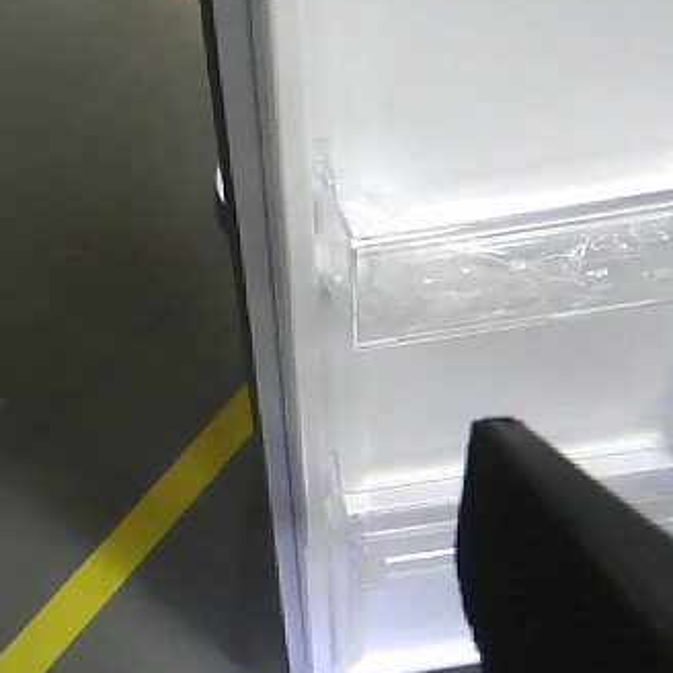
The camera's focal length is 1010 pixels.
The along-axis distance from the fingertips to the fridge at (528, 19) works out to 40cm.
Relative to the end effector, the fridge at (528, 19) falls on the right.
